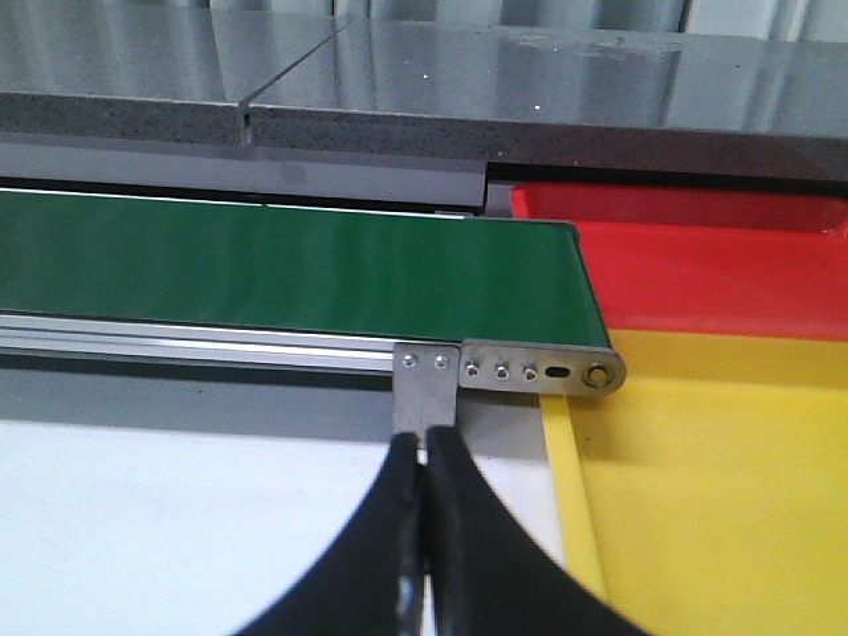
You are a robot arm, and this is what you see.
Distance between end-effector fingertips and the belt at (x=292, y=277) (centimeters)? Tell me briefly.
Roughly 27 centimetres.
Tell me whether the yellow tray at (x=722, y=477) sits left of the fingers. Yes or no?
no
Project the fingertip-to-yellow tray at (x=722, y=477) vector onto the approach axis: how long is it (centimeters)? Tell me briefly.
Roughly 19 centimetres ahead of the tips.
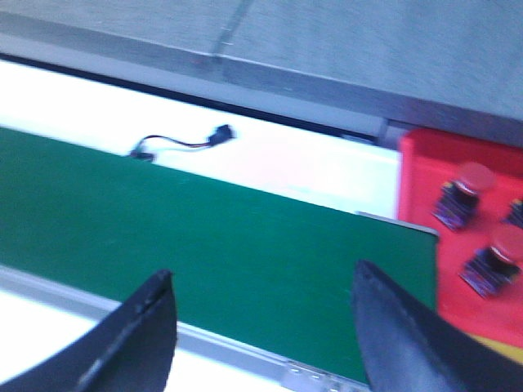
Distance between end-effector fingertips and the red tray at (x=466, y=220) (centimeters)? Tell me briefly.
Roughly 40 centimetres.
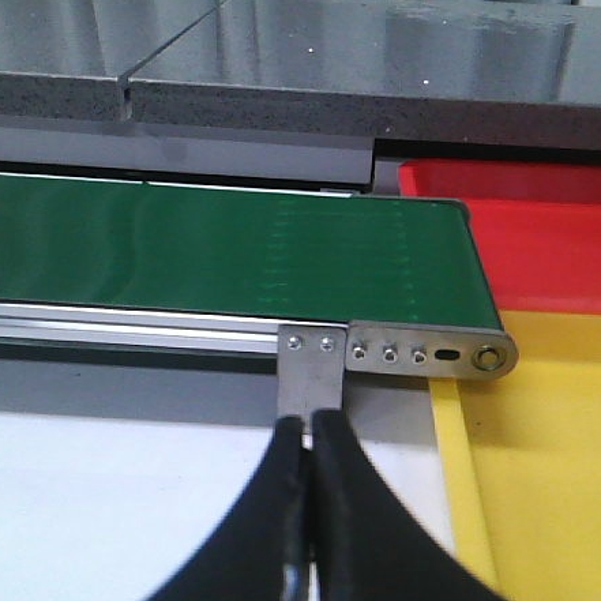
Distance between end-effector fingertips and the green conveyor belt at (x=172, y=251) (centimeters)? Tell me briefly.
Roughly 28 centimetres.
